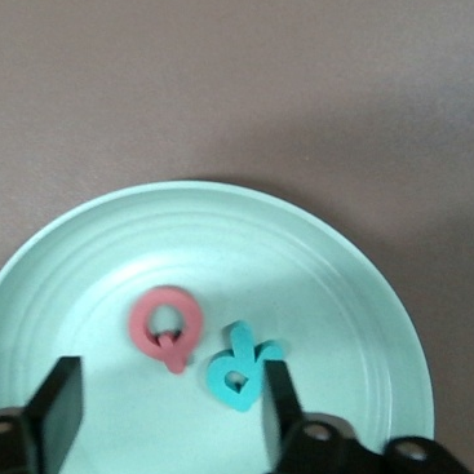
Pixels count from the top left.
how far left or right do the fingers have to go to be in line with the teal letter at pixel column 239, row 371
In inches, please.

Maybe 1.0 inches to the right.

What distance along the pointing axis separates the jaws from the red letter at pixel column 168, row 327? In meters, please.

Roughly 0.064 meters.

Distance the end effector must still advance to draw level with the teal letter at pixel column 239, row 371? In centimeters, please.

5.5 centimeters.

